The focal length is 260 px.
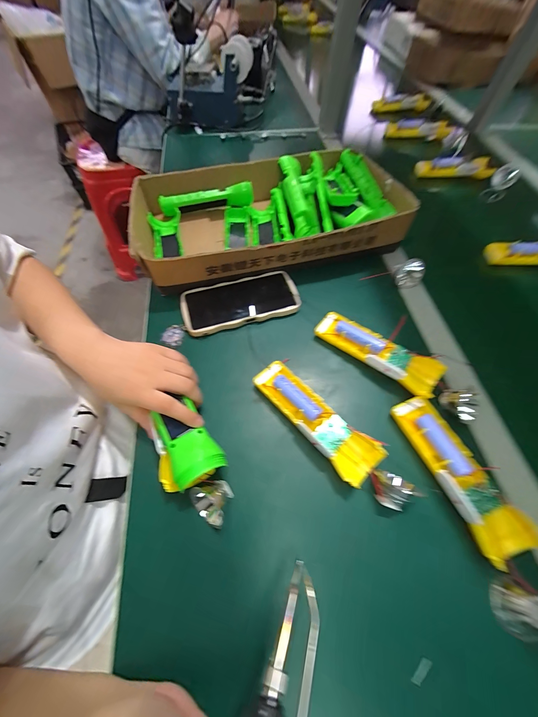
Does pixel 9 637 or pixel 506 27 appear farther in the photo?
pixel 506 27

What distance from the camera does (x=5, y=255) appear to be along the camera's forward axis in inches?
11.26

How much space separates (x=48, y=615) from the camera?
0.256 m

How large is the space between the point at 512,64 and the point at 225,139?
26.74 inches

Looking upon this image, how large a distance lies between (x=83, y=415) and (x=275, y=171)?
1.664 ft

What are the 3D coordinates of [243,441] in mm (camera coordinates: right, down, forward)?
(-30, 98, 311)

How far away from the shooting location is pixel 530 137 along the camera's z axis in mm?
748

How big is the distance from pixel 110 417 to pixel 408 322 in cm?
45.0

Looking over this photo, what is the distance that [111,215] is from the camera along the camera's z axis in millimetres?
1167

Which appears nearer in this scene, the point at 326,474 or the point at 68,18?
the point at 326,474

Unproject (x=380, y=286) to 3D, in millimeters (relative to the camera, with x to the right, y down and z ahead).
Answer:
(178, -115, 422)

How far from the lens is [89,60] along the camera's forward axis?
0.816 m

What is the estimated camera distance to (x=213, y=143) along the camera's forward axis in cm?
68.4

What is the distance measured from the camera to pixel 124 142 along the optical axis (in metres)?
0.999

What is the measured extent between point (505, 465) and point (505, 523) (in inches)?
2.71

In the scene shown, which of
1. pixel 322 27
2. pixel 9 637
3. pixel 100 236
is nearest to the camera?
pixel 9 637

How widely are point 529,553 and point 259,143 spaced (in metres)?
0.898

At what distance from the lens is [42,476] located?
228mm

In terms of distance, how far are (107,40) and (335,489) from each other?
131.6cm

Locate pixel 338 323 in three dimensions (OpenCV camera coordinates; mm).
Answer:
(95, -48, 358)

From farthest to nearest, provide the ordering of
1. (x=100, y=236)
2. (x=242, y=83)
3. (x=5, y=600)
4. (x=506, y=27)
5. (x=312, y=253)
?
(x=100, y=236) → (x=506, y=27) → (x=242, y=83) → (x=312, y=253) → (x=5, y=600)

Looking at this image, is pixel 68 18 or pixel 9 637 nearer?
pixel 9 637

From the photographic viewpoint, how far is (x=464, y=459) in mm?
269
